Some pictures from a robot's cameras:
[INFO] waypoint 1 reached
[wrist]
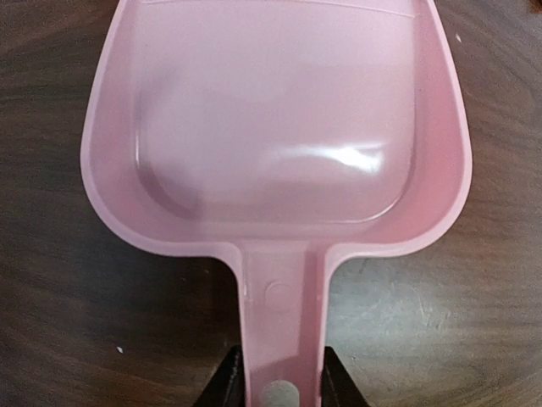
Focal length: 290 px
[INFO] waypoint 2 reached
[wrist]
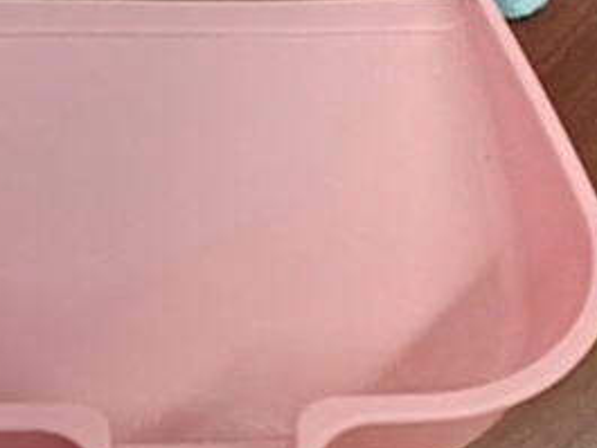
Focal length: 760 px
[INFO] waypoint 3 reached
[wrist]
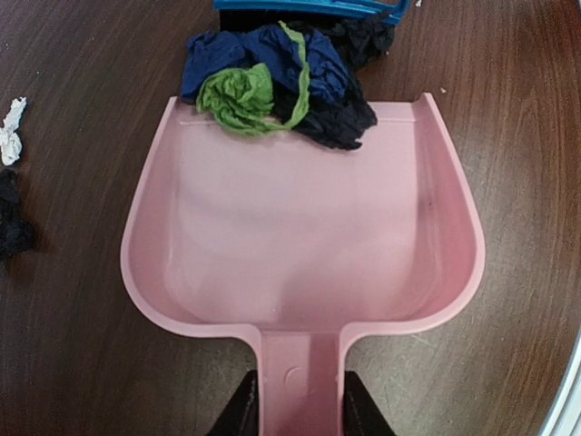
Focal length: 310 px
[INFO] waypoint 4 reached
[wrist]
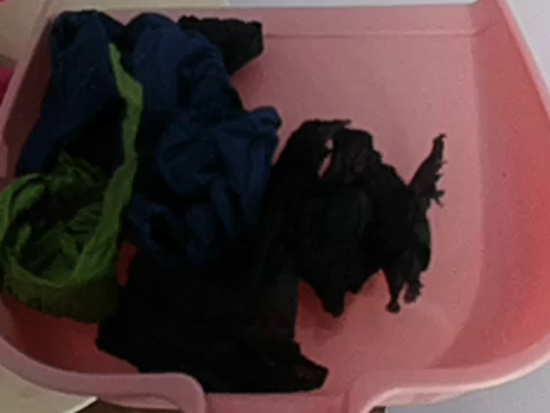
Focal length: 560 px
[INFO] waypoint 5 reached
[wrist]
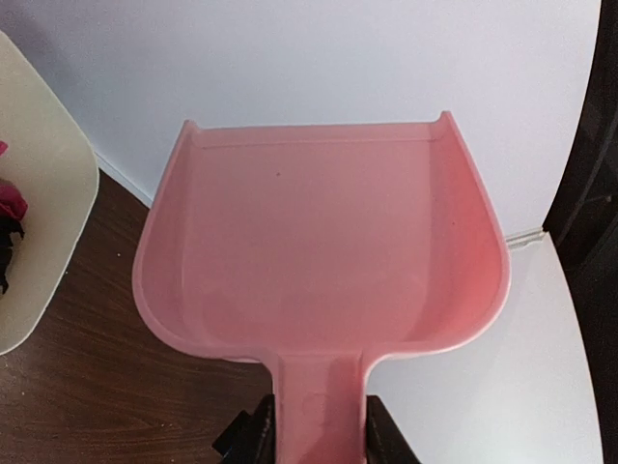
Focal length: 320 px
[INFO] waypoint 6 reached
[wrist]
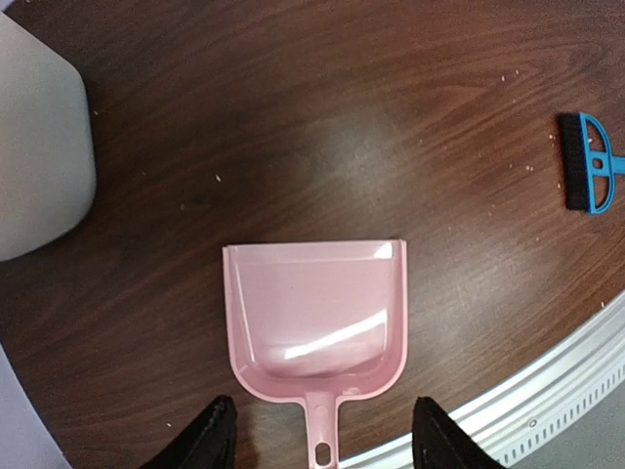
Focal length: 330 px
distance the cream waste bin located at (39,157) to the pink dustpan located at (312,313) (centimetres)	25
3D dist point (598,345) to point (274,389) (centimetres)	36
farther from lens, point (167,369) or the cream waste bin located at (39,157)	point (167,369)
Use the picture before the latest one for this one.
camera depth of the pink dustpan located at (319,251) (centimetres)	14
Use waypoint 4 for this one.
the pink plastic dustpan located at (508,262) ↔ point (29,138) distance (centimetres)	13
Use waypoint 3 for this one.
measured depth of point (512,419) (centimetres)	14
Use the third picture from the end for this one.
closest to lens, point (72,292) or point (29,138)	point (72,292)
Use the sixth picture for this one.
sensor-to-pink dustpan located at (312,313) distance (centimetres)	27
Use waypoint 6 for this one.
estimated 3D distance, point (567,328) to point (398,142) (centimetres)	27
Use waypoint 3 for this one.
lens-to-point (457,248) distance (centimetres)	11
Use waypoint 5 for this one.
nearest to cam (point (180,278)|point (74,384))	point (180,278)
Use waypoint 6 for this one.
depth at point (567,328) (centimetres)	28
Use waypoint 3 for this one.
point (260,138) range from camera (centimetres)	15
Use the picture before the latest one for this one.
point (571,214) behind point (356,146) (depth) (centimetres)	222
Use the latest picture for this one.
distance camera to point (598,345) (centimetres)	28
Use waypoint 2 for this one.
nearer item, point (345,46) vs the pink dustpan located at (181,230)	pink dustpan located at (181,230)
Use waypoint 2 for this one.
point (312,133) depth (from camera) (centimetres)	16
